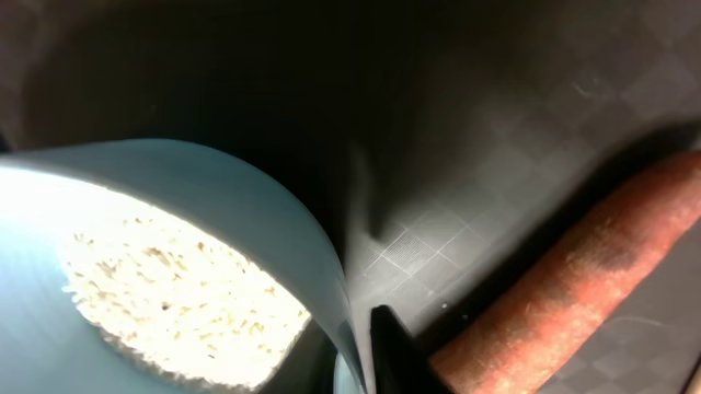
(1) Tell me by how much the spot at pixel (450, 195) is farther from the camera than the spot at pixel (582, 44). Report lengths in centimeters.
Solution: ~2 cm
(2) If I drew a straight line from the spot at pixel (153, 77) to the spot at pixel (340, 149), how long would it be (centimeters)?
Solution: ~5 cm
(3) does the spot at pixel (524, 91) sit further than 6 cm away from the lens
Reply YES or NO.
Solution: YES
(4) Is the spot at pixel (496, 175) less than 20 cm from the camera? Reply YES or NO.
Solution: YES
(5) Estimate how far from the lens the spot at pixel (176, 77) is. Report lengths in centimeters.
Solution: ~9 cm
